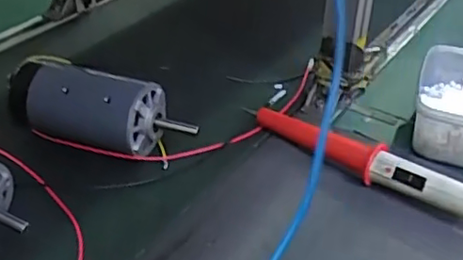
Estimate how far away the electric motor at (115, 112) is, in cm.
64.7
